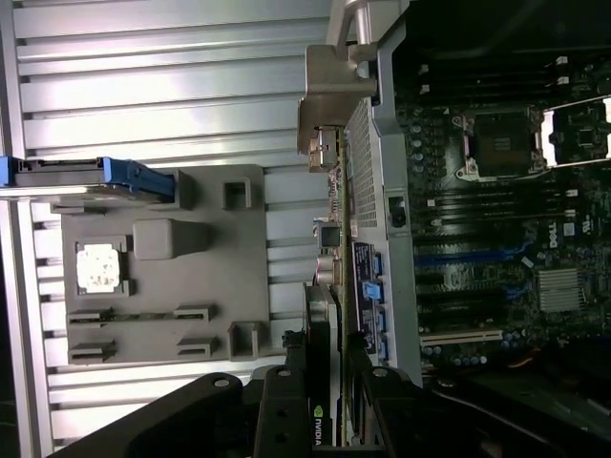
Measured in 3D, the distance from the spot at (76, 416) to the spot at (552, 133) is 0.591 metres.
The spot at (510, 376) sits 0.367 metres from the camera.
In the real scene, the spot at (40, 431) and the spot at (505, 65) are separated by 0.639 metres, point to point.
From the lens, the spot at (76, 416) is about 0.411 metres away.
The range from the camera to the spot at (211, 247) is 0.402 metres.
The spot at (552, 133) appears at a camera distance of 0.380 metres.
